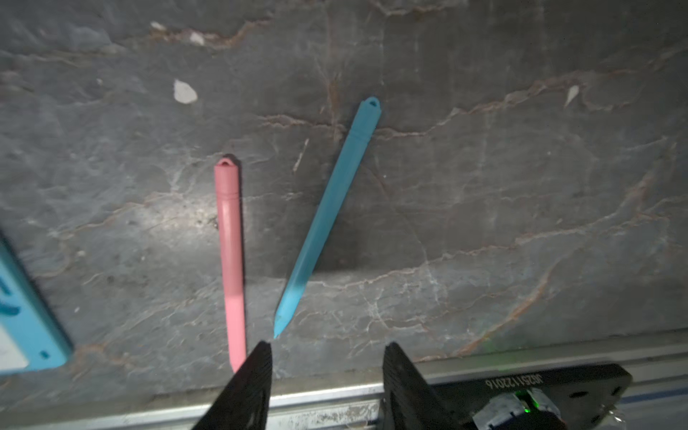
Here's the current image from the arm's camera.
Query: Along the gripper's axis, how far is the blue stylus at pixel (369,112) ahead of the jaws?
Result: Looks like 3.6 cm.
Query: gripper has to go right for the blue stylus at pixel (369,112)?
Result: Yes
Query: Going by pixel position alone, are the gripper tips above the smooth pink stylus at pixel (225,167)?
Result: No.
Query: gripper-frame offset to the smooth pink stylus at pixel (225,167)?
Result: You'd move 4.3 cm left, 6.1 cm up and 2.9 cm forward.
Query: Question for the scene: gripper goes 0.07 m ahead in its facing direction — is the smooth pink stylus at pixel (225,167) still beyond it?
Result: No
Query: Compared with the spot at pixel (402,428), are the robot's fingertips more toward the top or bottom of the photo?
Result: The robot's fingertips are closer to the top edge than the spot at pixel (402,428).
